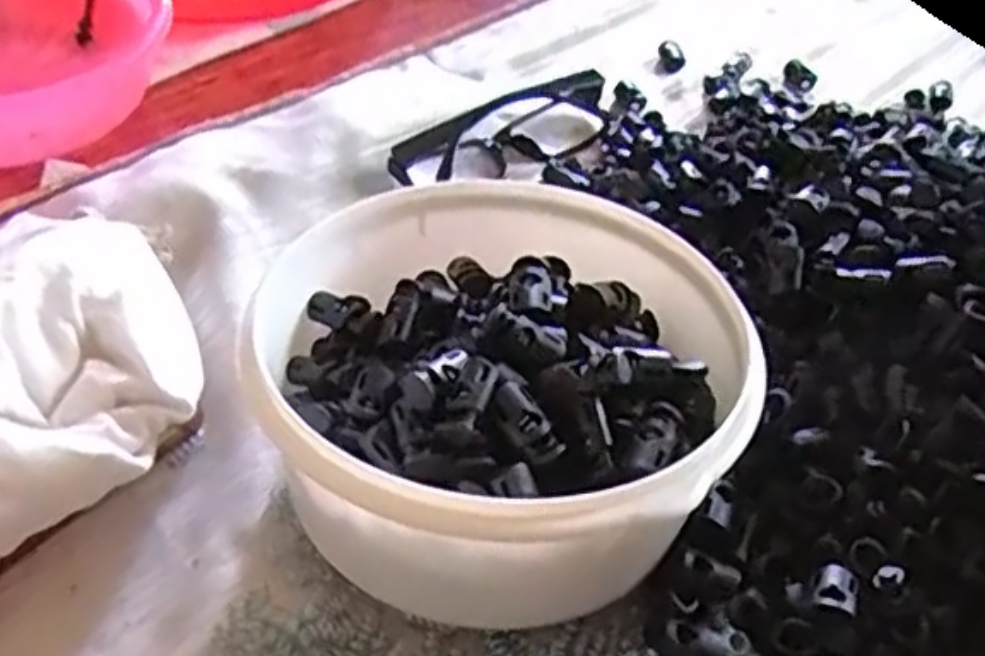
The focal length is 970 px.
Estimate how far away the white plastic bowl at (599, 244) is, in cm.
33.7
